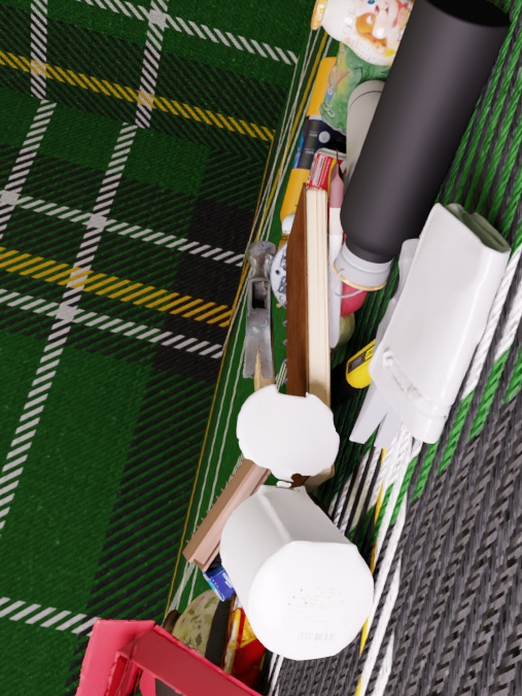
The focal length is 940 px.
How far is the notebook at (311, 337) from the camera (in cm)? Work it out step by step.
Opposite edges: (309, 186), (309, 487)
Real size ≈ 24.6 cm
Apparent size = 487 - 186 = 301 px
Depth = focal length × real size / apparent size = 940 × 24.6 / 301 = 76.8 cm
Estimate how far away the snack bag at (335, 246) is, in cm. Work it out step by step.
Opposite edges: (336, 168), (335, 347)
Real size ≈ 14.3 cm
Apparent size = √((336 - 335)² + (347 - 168)²) = 179 px
Depth = focal length × real size / apparent size = 940 × 14.3 / 179 = 75.1 cm
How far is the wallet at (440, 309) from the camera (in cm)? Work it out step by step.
Opposite edges: (479, 215), (400, 424)
Real size ≈ 12.2 cm
Apparent size = √((479 - 400)² + (424 - 215)²) = 223 px
Depth = focal length × real size / apparent size = 940 × 12.2 / 223 = 51.4 cm
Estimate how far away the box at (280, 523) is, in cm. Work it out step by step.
Opposite edges: (255, 391), (318, 659)
Real size ≈ 17.4 cm
Apparent size = √((318 - 255)² + (659 - 391)²) = 275 px
Depth = focal length × real size / apparent size = 940 × 17.4 / 275 = 59.5 cm
